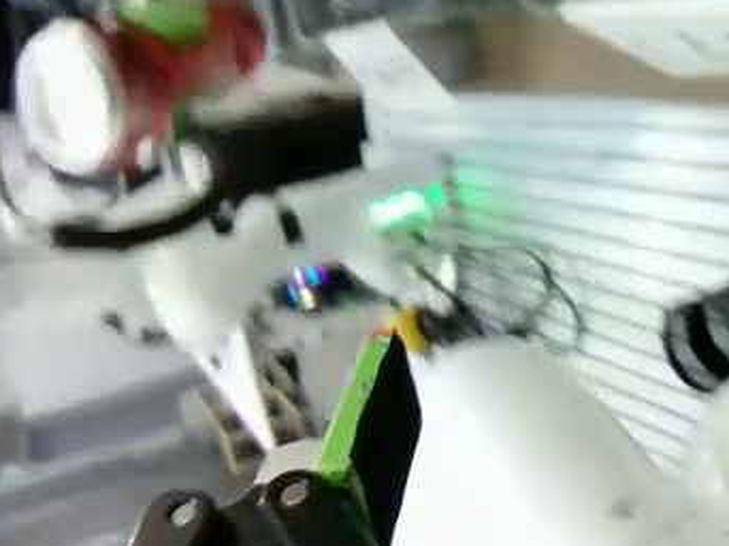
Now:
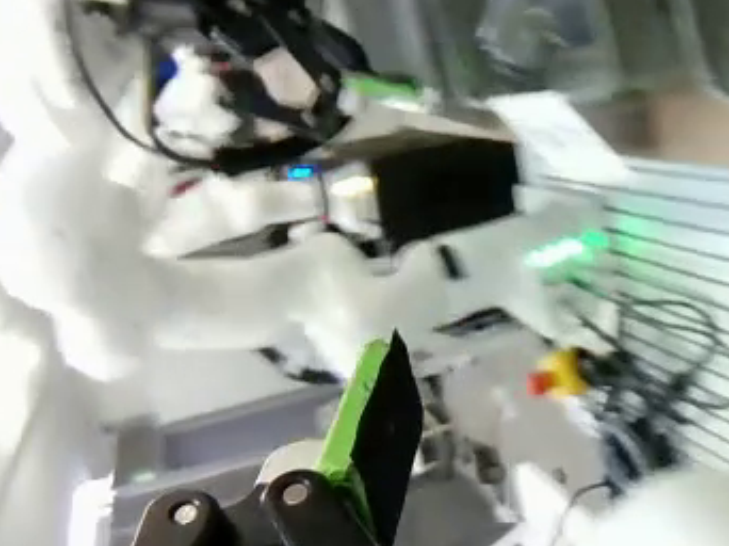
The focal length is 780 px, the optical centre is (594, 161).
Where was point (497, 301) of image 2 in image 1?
[339, 264]
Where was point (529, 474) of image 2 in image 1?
hidden
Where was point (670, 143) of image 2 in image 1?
[500, 74]
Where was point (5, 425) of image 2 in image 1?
out of view
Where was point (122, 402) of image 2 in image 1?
out of view
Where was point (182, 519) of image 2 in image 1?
on the gripper
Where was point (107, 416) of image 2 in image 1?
out of view
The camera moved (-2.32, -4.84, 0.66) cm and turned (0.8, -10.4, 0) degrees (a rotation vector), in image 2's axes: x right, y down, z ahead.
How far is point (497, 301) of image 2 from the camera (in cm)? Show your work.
Match in image 1: (339, 264)
Lens distortion: too large to triangulate
Depth ≈ 106.1 cm
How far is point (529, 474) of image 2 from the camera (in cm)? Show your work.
Match in image 1: hidden, so can't triangulate
Depth ≈ 122.2 cm
